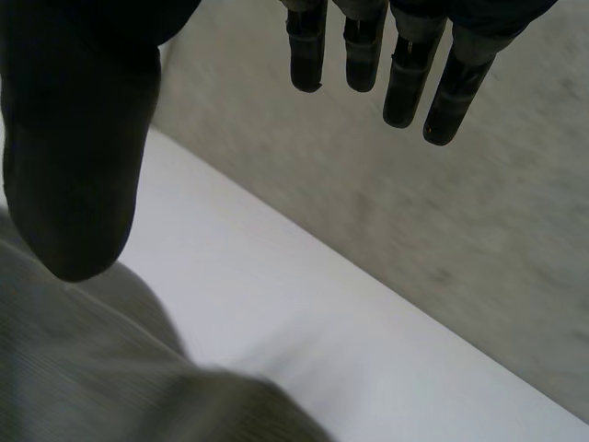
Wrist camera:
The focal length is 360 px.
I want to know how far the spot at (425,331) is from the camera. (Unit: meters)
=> 0.568 m
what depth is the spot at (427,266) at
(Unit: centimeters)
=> 61.4 cm
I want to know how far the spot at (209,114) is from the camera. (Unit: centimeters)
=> 82.4 cm
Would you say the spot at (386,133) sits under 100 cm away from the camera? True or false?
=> true
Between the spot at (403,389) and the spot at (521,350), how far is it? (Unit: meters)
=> 0.248 m
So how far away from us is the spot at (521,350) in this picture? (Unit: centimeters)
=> 55.5 cm
